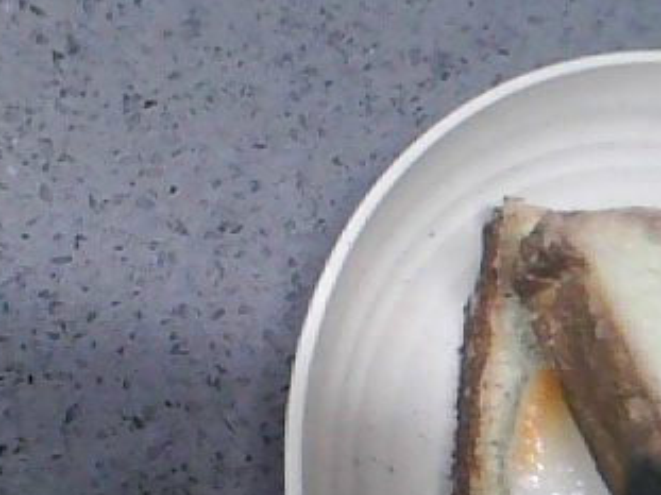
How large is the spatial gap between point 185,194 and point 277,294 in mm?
30

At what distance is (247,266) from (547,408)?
7.0cm

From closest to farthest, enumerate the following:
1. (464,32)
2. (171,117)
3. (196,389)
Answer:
(196,389), (171,117), (464,32)

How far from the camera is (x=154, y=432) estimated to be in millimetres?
210

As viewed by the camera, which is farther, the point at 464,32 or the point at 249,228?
the point at 464,32

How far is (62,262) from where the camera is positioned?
0.712 feet

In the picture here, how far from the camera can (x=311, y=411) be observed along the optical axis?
0.197m

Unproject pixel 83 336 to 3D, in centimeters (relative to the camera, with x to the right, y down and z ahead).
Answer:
(-5.1, 1.8, 21.3)

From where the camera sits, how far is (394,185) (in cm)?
21.4

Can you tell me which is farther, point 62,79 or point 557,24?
point 557,24

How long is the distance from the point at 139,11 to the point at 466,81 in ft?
0.265

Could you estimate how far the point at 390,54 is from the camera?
257 mm

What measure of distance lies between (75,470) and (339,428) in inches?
2.09

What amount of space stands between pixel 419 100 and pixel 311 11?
3.4 cm

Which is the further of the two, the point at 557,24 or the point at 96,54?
the point at 557,24

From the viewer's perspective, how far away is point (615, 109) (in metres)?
0.246

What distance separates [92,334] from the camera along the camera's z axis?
21.3 cm

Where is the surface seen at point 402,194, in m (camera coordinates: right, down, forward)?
(0.015, -0.011, 0.218)

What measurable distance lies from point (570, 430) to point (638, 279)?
3.3 centimetres

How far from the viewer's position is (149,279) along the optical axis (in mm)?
221

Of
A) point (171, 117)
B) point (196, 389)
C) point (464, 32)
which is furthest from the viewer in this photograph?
point (464, 32)

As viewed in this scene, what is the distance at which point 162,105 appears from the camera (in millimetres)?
236

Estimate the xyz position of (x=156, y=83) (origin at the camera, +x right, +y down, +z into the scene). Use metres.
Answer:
(-0.040, -0.037, 0.237)
